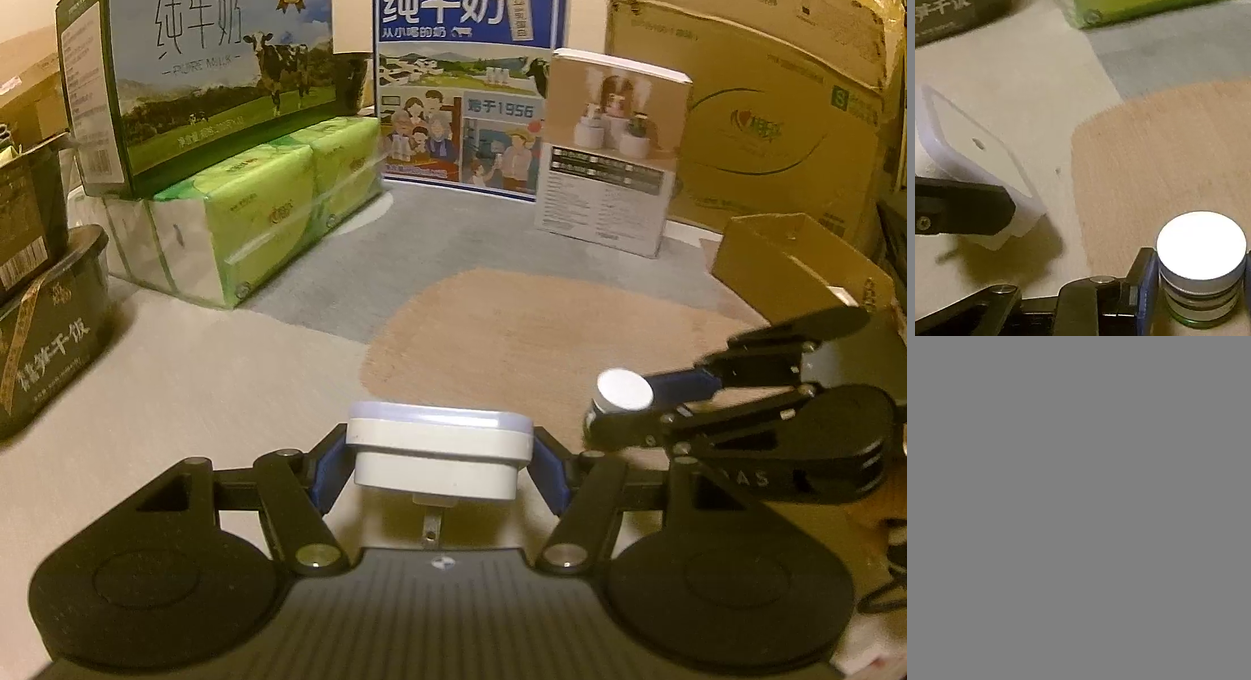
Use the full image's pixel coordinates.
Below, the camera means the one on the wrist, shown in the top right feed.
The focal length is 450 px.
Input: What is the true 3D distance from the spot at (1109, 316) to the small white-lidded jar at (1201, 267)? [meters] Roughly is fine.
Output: 0.04
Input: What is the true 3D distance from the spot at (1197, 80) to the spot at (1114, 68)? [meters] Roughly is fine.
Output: 0.06
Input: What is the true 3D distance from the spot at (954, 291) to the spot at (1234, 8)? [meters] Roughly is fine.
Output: 0.31
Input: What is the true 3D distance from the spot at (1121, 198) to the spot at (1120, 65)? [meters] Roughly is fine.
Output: 0.13
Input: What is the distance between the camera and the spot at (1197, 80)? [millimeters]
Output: 279
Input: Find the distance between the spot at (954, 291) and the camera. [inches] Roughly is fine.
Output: 8
